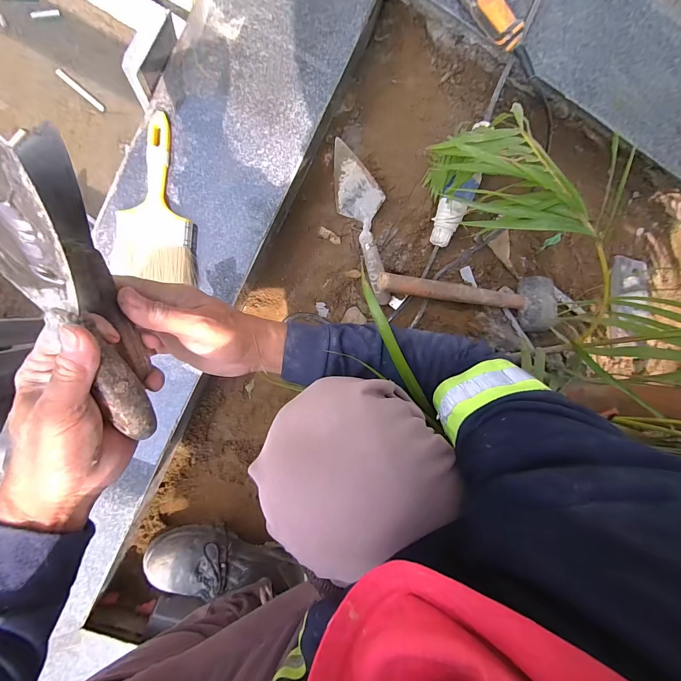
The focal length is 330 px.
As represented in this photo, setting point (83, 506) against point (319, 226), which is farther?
point (319, 226)

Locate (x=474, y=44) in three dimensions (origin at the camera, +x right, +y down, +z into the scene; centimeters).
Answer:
(22.7, -49.9, 56.1)

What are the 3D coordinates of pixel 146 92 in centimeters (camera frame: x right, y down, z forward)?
(-25.9, -33.3, 44.6)

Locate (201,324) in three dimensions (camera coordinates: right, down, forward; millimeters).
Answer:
(-109, -12, 260)

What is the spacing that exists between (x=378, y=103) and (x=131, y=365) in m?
0.602

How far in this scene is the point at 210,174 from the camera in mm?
480

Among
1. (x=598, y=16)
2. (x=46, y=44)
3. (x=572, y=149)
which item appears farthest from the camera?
(x=46, y=44)

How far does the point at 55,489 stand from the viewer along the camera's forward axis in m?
0.210

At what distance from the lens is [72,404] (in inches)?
7.99

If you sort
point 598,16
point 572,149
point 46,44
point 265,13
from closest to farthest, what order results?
point 265,13, point 598,16, point 572,149, point 46,44

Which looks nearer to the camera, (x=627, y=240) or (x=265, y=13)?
(x=265, y=13)

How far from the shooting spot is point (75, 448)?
0.680ft

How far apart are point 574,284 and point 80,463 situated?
80.6 centimetres

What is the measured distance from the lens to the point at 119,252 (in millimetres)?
457

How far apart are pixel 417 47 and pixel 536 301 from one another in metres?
0.492

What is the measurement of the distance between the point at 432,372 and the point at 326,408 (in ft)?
0.452

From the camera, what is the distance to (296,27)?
1.559ft

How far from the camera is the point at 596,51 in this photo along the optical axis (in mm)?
540

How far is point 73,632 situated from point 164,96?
2.716ft

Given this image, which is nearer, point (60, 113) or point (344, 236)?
point (344, 236)

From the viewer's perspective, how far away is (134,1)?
139.0 cm

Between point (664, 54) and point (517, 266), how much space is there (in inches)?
15.69

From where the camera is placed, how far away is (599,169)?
619 mm
